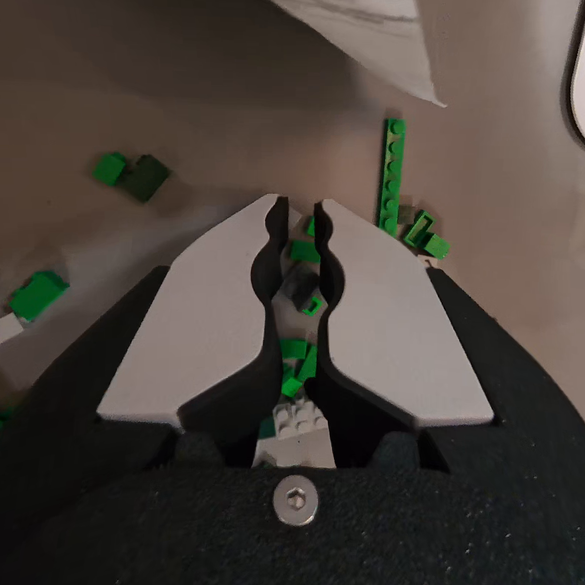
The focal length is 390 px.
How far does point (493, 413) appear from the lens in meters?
0.067

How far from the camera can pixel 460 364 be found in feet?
0.243

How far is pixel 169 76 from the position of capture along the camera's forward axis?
0.451 ft

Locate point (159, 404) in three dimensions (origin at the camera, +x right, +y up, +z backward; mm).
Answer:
(-22, -17, -68)

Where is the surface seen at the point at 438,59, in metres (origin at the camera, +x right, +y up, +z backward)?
(0.062, 0.100, -0.150)

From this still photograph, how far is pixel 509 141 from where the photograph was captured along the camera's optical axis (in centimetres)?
16.4

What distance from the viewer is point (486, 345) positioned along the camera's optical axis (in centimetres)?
7.7

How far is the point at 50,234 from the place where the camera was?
0.148 metres

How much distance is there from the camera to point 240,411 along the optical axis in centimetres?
7.4

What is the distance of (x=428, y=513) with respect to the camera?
53mm

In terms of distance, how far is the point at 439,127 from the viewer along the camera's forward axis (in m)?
0.158

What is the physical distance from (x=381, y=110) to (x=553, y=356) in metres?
0.149

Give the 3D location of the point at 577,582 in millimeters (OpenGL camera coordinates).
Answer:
(32, -31, -48)
